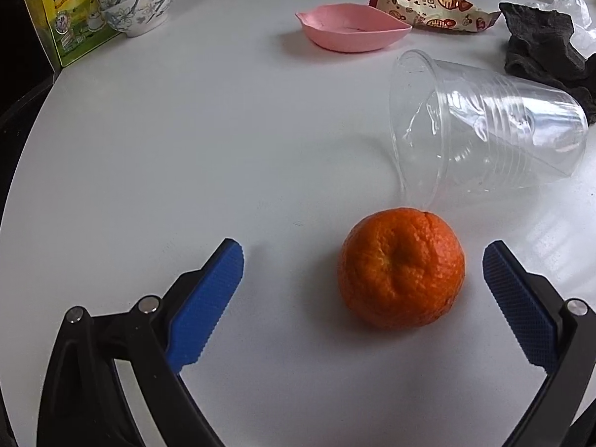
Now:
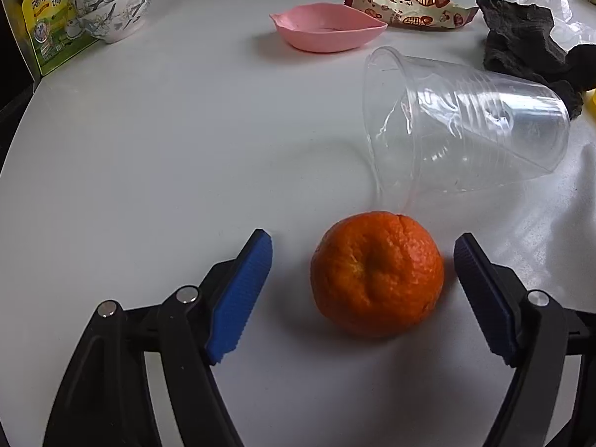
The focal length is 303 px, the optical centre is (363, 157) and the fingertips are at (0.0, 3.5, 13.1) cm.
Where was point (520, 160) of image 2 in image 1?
[540, 163]
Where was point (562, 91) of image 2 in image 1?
[581, 98]
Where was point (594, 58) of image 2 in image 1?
out of view
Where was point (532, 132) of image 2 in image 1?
[552, 137]
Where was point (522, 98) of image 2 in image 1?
[543, 103]
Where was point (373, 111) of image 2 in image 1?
[398, 111]
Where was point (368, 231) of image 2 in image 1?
[396, 226]
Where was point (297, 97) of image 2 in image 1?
[323, 95]
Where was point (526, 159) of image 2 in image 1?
[546, 163]
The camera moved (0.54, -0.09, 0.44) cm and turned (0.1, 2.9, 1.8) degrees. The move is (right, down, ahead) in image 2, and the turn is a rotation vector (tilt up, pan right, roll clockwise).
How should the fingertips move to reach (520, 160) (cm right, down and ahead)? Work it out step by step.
Match in image 1: (540, 163)
Lens distortion: too large to triangulate
Depth ≈ 11.6 cm
Right of the camera ≈ 6.6 cm
Down from the camera ≈ 0.1 cm
Offset = (right, down, depth) - fingertips = (6.6, 0.1, 11.6) - (0.0, 3.5, 13.1) = (6.6, -3.4, -1.5) cm
Between the fingers? no
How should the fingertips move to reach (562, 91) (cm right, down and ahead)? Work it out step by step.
Match in image 1: (581, 98)
Lens distortion: too large to triangulate
Depth ≈ 16.8 cm
Right of the camera ≈ 13.3 cm
Down from the camera ≈ -4.4 cm
Offset = (right, down, depth) - fingertips = (13.3, -4.4, 16.8) - (0.0, 3.5, 13.1) = (13.3, -7.9, 3.7) cm
Between the fingers? no
